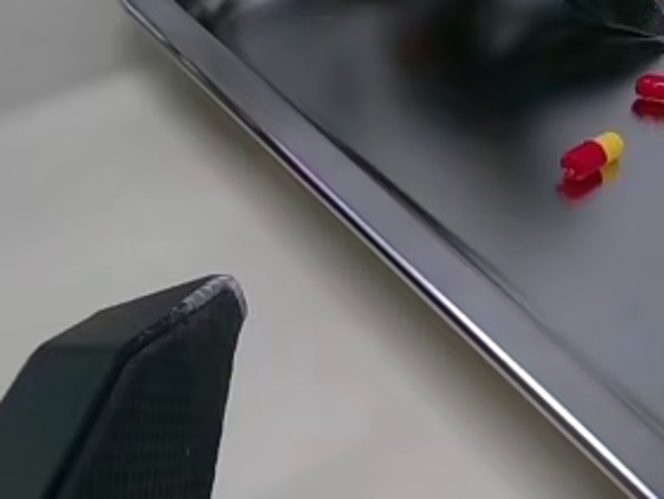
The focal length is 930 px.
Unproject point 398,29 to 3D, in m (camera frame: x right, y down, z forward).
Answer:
(0.021, -0.067, 0.284)

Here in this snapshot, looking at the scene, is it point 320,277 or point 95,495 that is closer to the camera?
point 95,495

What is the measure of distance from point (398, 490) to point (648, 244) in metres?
0.086

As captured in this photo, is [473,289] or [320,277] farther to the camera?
[320,277]

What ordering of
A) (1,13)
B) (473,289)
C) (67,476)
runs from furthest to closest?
(1,13) → (473,289) → (67,476)

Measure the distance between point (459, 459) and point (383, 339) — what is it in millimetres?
34

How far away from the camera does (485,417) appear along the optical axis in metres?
0.176

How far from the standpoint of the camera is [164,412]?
0.267ft

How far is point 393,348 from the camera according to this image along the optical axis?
19.1 centimetres

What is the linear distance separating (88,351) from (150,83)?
204 mm

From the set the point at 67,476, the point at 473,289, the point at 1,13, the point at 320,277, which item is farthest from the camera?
the point at 1,13

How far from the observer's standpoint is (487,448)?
0.171 m

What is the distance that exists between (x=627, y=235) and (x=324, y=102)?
3.66 inches

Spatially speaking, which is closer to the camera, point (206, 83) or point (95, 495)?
point (95, 495)

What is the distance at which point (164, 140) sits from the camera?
0.252 metres

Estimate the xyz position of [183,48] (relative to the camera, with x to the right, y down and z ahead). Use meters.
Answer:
(-0.036, -0.050, 0.240)

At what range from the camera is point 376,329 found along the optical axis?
0.642 feet

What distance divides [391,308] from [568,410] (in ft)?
0.196

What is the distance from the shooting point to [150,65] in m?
0.280

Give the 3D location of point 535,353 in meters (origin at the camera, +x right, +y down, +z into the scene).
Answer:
(0.035, 0.018, 0.158)

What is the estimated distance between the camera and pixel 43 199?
239 millimetres

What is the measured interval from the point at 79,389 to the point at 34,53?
23.5 cm

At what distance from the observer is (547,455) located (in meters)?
0.169
